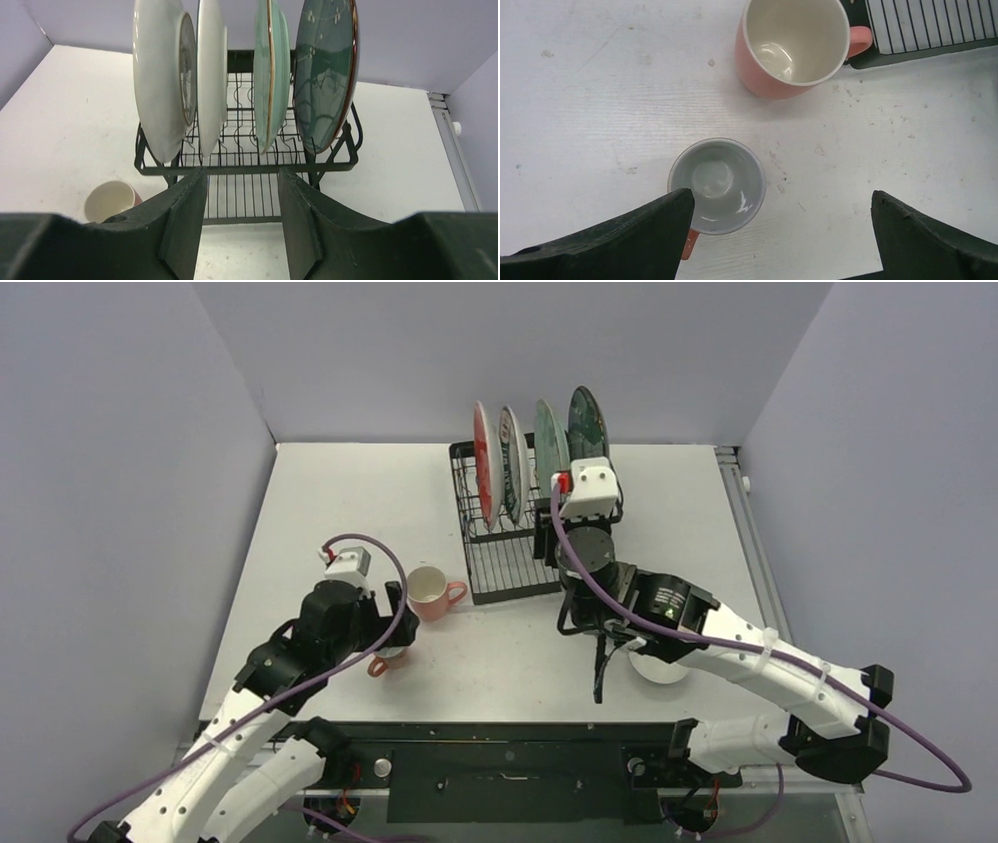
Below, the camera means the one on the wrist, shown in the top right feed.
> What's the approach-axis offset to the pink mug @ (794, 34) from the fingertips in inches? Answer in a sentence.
Moving straight along its axis, the tool tip reaches the level of the pink mug @ (794, 34) after 7.4 inches.
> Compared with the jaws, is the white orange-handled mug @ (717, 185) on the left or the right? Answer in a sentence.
For alignment with the white orange-handled mug @ (717, 185), the direction of travel is left.
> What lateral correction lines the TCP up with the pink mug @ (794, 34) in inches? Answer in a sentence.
Centering the tool tip on the pink mug @ (794, 34) calls for a sideways translation of 0.2 inches right.
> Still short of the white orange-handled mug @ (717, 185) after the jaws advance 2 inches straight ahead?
yes
